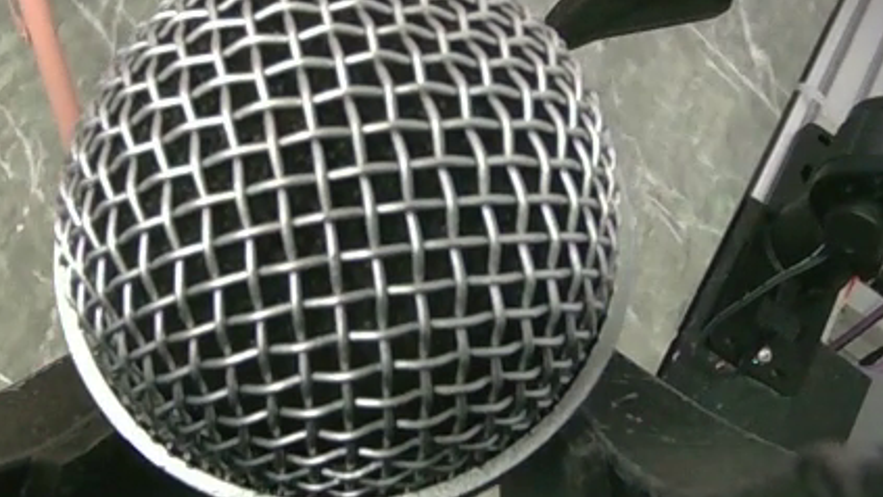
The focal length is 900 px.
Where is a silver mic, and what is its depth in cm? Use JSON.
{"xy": [341, 220], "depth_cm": 7.7}
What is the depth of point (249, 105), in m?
0.080
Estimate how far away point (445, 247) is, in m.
0.078
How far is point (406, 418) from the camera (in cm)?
8.1
